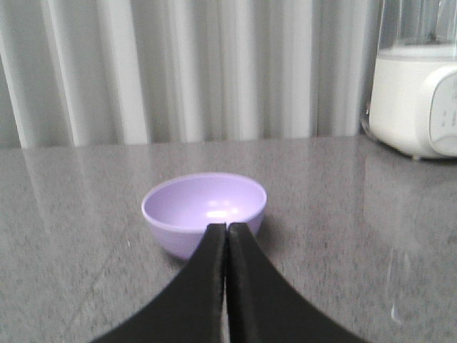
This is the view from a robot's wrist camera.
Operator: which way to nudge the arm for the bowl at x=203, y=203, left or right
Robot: left
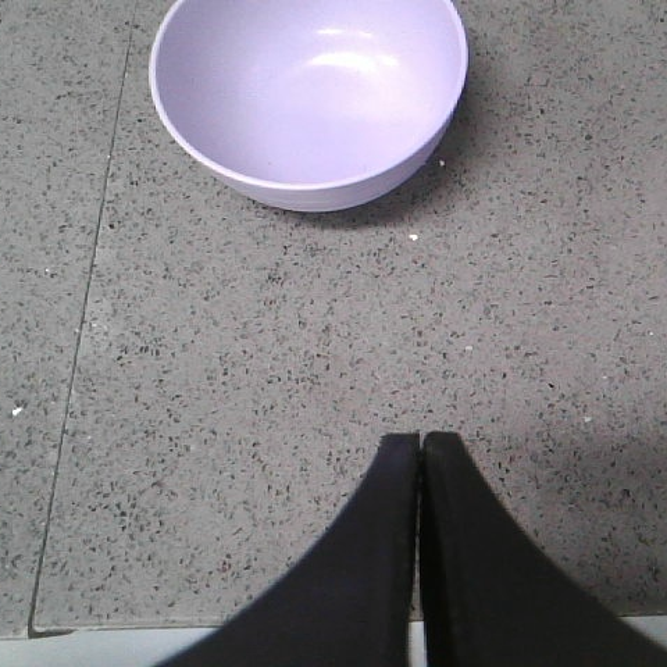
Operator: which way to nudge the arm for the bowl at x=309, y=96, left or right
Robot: left
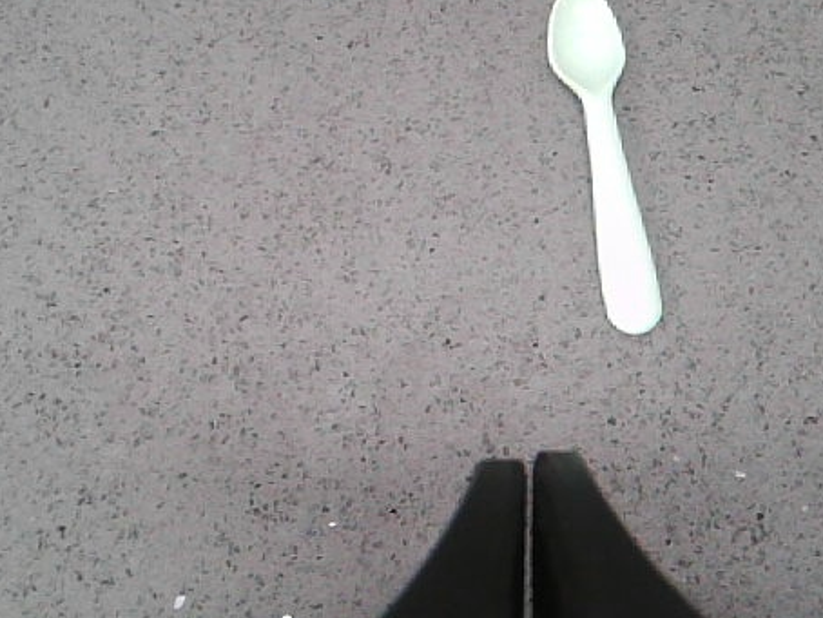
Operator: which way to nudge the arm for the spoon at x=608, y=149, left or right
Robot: right
